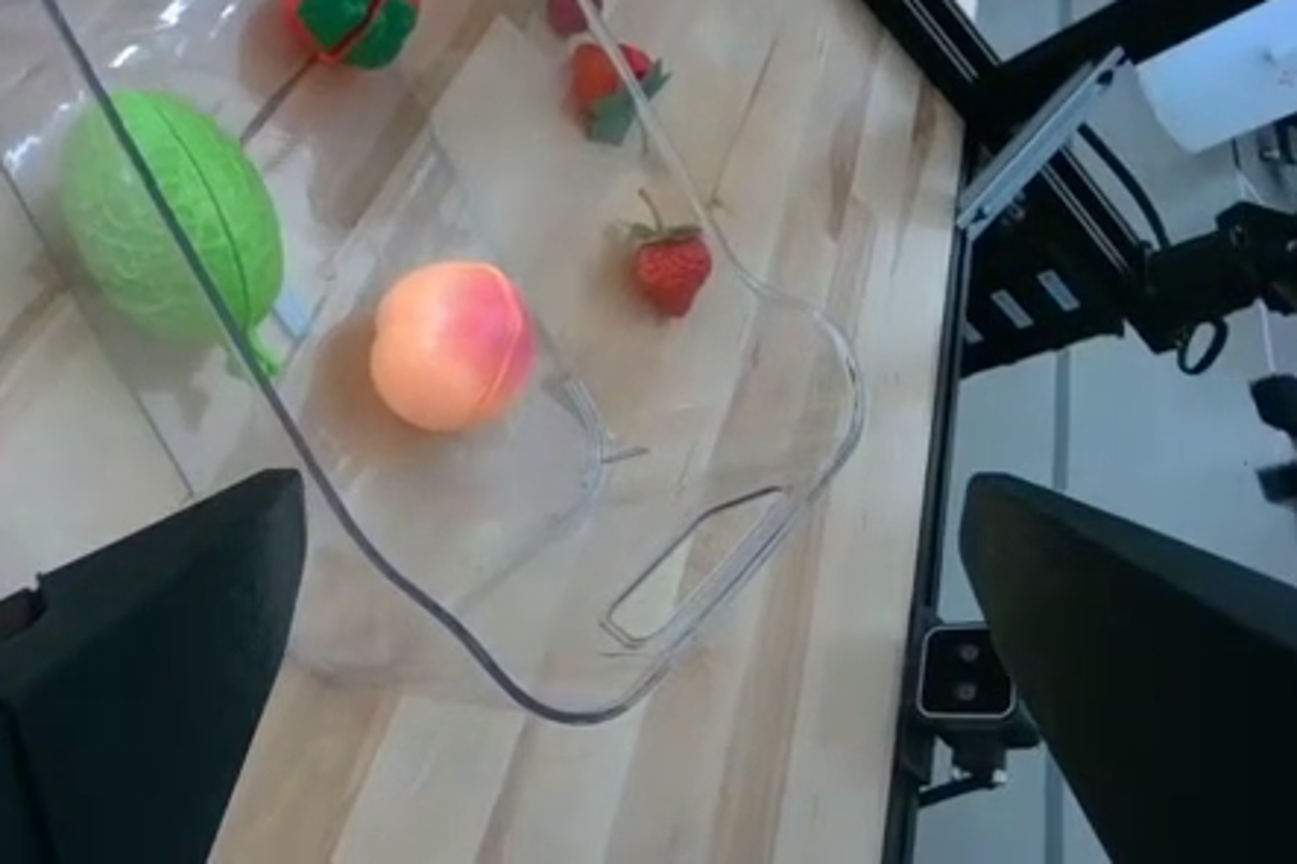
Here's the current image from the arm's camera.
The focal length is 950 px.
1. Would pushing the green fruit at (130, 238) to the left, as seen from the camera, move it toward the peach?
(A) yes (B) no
(B) no
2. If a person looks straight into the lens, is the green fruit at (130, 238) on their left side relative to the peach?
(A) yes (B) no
(B) no
